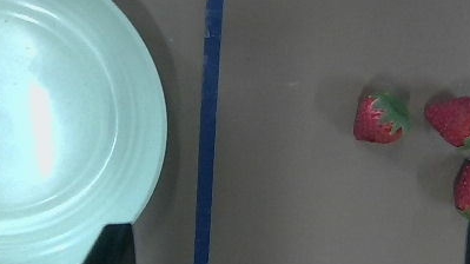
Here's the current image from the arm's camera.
Compared with the spot now at the image centre, does the pale mint plate located at (20, 109) slip out of the picture later or earlier when the camera turns right?
Answer:
earlier
If a wipe transition reveals the image starting from the left edge, is the gripper revealed after or before the strawberry located at (459, 119)?
Answer:
before
If the image were flipped top to bottom before planning, on which side, left or right, would the strawberry located at (459, 119) appear?
Answer:
right
